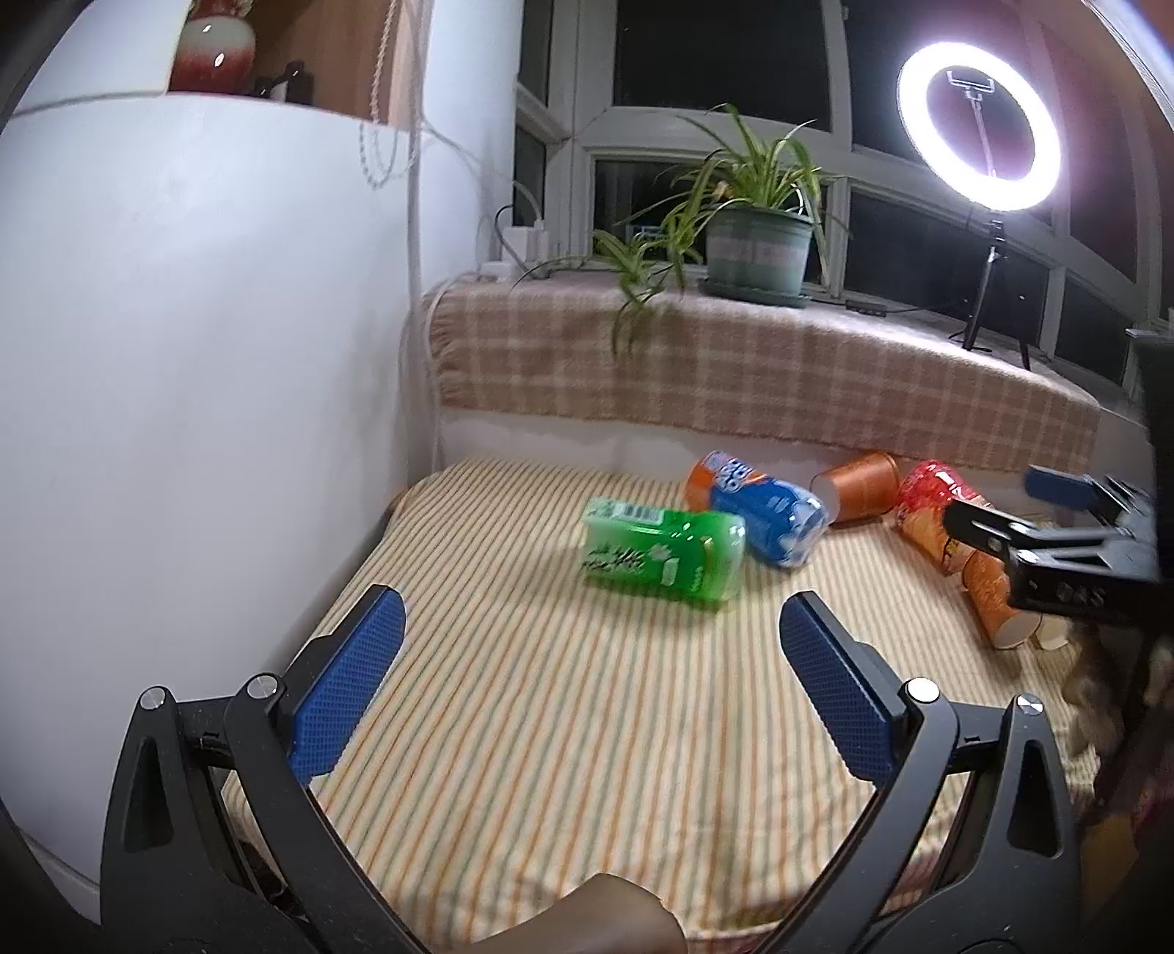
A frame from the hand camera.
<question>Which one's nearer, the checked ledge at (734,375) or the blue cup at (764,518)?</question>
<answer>the blue cup</answer>
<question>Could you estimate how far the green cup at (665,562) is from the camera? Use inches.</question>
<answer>12.3 inches</answer>
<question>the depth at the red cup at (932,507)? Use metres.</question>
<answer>0.340 metres</answer>
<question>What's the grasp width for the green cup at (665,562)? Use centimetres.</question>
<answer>6.3 centimetres</answer>
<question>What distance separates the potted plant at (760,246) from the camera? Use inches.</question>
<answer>18.0 inches</answer>
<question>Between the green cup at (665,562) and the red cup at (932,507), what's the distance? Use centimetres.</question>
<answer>28.1 centimetres</answer>
